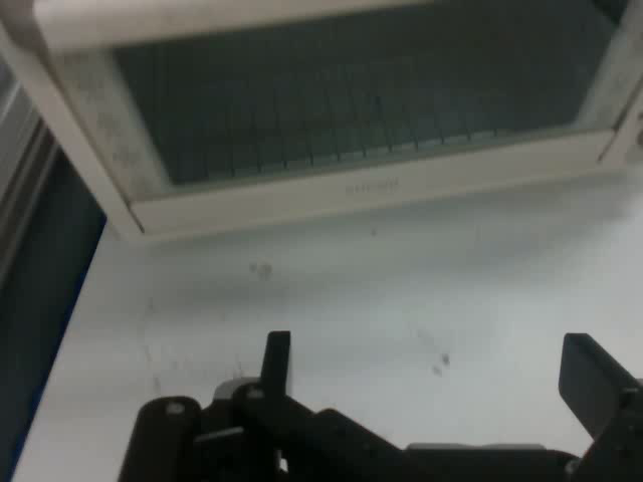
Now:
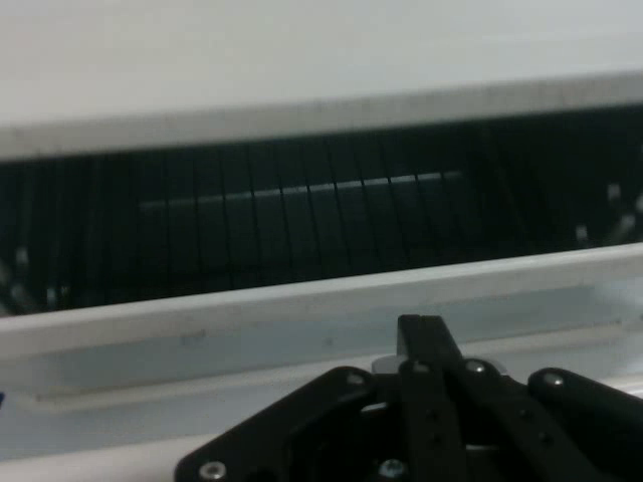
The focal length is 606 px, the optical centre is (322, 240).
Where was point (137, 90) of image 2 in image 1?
out of view
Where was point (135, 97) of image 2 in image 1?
out of view
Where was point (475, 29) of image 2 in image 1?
out of view
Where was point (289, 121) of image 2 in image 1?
out of view
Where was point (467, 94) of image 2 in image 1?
out of view
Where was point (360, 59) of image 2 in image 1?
out of view
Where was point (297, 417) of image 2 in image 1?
on the gripper
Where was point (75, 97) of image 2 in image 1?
out of view
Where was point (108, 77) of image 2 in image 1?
out of view
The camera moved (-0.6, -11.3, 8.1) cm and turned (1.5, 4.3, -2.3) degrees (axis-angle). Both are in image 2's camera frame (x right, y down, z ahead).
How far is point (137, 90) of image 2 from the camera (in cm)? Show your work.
Same point in image 1: out of view, so can't triangulate
Depth by eye ≈ 20.8 cm
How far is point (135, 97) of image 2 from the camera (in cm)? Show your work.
Same point in image 1: out of view, so can't triangulate
Depth by eye ≈ 20.7 cm
